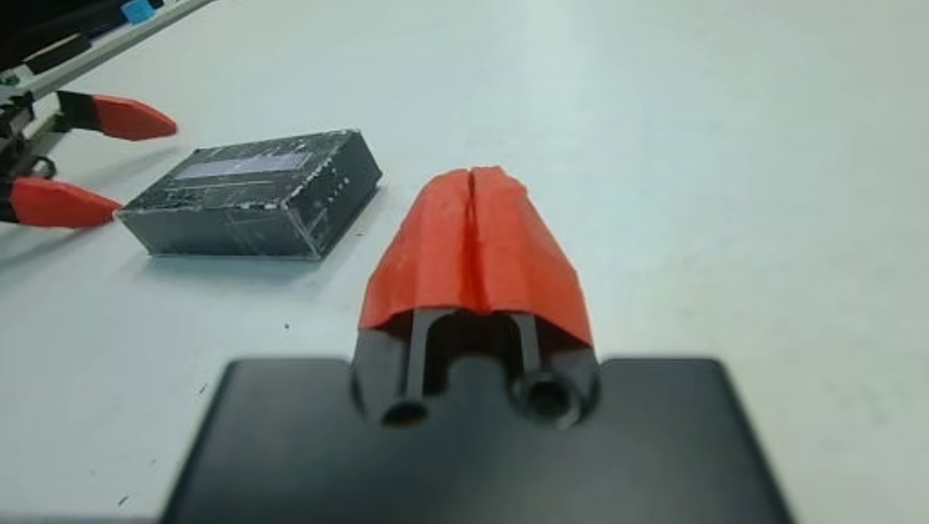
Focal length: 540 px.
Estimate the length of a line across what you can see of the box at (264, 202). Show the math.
True size ≈ 12.0 cm
Endpoints: (120, 221), (374, 189)
Size in pixels = √((374 − 120)² + (221 − 189)²) = 256 px
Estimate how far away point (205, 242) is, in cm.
23.5
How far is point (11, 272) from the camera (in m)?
0.300
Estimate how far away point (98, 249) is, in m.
0.289
